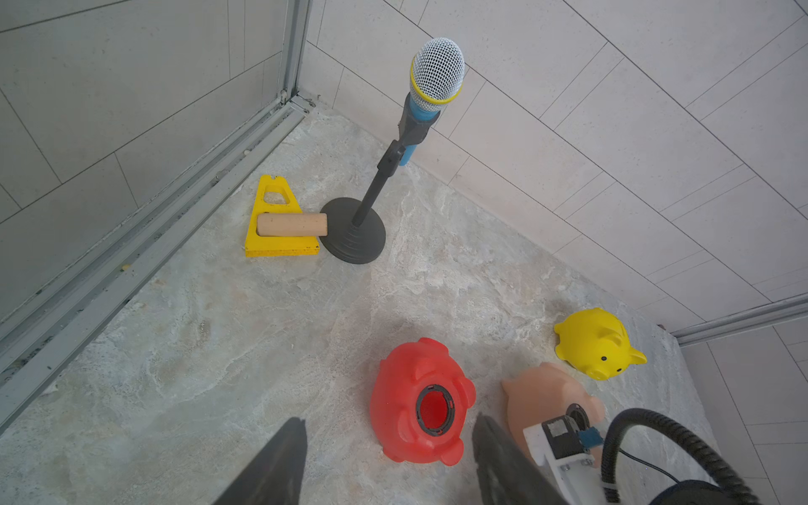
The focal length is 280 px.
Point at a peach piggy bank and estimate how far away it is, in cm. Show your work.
Pixel: (543, 392)
Edges: (507, 423), (581, 386)
Apparent span = √((581 - 507)² + (423 - 386)²) = 83 px
Actual span ≈ 10.8 cm
Distance from the camera = focal length × actual span / apparent span = 280 × 10.8 / 83 = 36.4 cm
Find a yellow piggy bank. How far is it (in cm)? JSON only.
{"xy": [596, 348], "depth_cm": 47.3}
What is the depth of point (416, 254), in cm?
48.3
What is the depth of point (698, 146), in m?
0.49
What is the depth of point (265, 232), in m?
0.36
